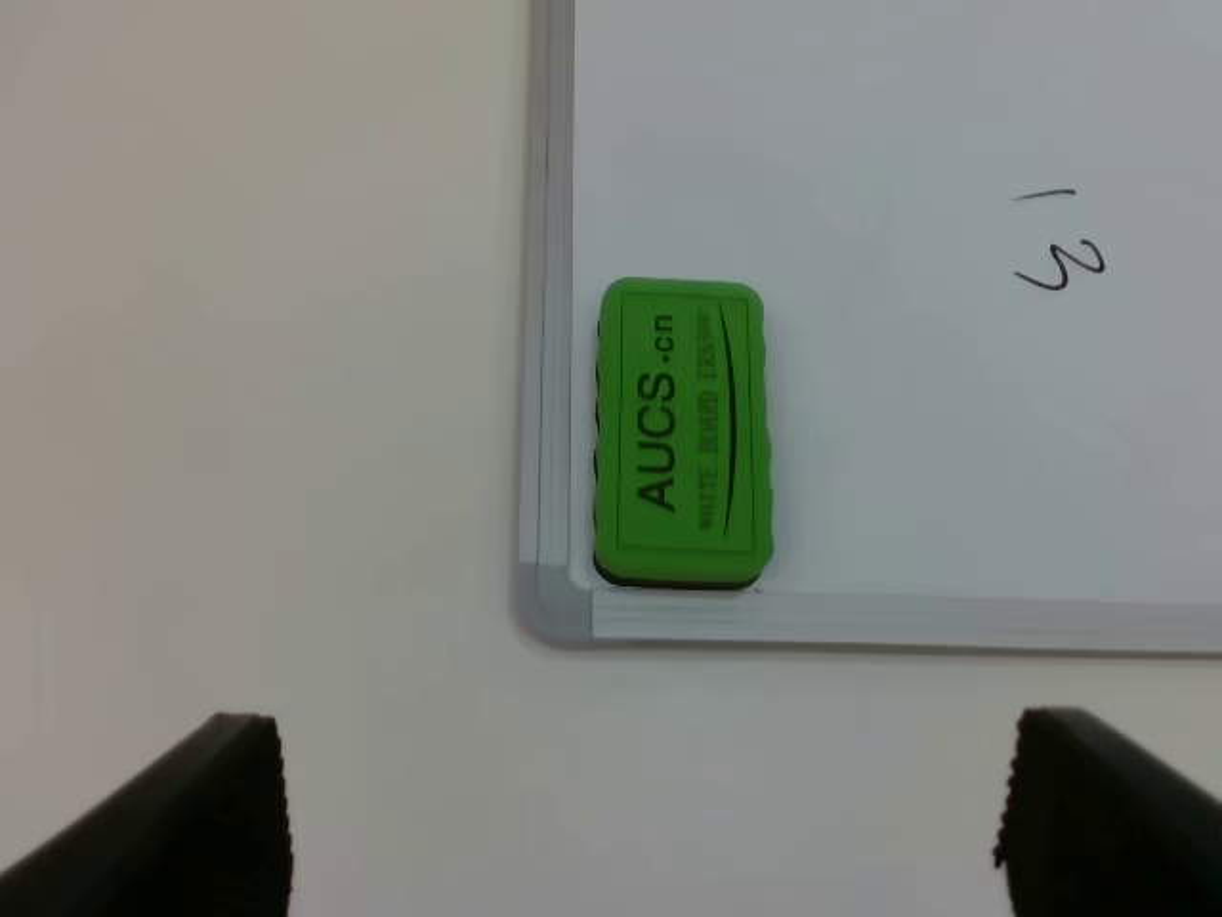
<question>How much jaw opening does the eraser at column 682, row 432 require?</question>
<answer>About 56 mm</answer>
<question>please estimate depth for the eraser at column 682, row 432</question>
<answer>About 385 mm</answer>
